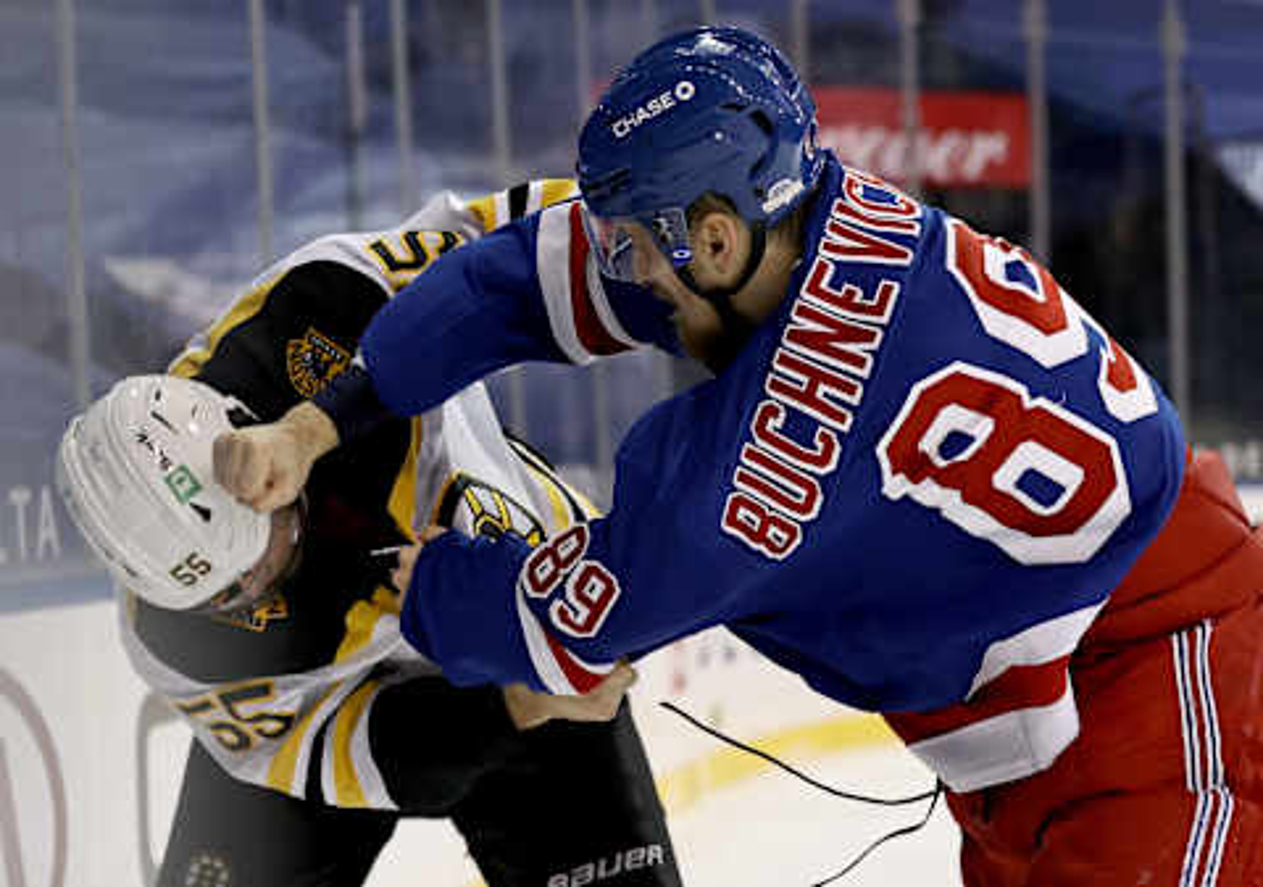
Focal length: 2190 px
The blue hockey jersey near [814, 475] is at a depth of 2162 mm.
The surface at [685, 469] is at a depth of 2214 mm.
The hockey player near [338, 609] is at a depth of 2602 mm.
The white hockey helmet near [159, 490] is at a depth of 2312 mm.
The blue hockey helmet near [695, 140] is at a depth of 2162 mm.
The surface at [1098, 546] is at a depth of 2283 mm.
